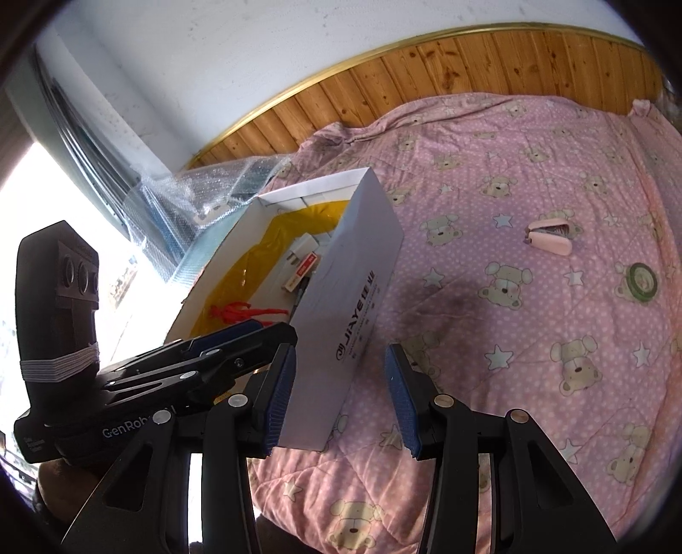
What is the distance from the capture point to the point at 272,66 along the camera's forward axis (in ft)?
1.75

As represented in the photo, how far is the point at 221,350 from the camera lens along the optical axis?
115mm

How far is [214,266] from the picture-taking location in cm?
36.6

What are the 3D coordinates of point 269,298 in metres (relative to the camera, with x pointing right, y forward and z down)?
(-0.117, 0.439, 0.028)

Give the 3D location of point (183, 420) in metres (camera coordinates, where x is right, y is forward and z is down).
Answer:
(-0.051, 0.066, 0.045)

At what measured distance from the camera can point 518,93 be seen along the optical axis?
38.5cm

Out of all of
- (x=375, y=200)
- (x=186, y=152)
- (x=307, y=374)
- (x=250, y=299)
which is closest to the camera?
(x=307, y=374)

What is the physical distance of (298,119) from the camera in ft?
2.21

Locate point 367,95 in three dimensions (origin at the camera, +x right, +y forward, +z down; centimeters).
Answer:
(7.7, 55.3, -48.2)

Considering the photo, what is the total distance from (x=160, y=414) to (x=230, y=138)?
3.201 feet

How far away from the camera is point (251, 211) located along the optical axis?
41.4cm

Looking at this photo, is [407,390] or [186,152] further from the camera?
[186,152]

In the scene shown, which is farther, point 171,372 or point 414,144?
point 414,144

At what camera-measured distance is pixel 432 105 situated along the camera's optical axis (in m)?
0.50

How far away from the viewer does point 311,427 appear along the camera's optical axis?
0.741ft

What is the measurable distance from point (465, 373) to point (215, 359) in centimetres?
21.9

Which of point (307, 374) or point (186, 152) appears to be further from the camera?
point (186, 152)

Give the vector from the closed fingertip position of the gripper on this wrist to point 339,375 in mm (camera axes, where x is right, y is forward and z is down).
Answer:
(0, 127, 58)

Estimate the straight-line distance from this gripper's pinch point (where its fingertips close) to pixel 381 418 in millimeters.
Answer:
152

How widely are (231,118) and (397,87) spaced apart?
55.7cm

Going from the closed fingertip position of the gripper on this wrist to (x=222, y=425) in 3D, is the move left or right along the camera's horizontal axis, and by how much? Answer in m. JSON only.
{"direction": "left", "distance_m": 0.035}

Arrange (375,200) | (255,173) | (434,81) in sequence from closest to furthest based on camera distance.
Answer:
(375,200), (434,81), (255,173)

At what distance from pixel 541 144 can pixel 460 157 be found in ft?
0.58

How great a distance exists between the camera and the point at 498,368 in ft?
0.68

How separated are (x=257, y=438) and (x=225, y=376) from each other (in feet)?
0.18

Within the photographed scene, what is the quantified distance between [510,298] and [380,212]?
18.2cm

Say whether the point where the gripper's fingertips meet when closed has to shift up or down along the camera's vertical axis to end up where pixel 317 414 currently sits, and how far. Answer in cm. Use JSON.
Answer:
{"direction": "down", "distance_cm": 9.1}
